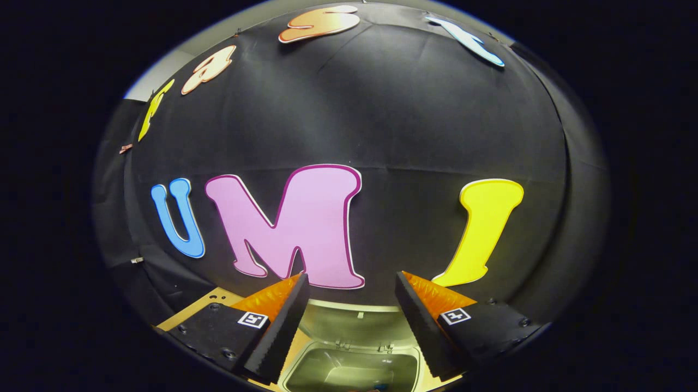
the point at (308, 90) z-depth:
23.0 centimetres.
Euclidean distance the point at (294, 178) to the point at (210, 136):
24.8 centimetres.
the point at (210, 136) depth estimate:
26.4 centimetres.
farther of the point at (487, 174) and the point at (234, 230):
The point at (234, 230).
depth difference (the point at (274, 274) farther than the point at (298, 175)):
8.9 centimetres.
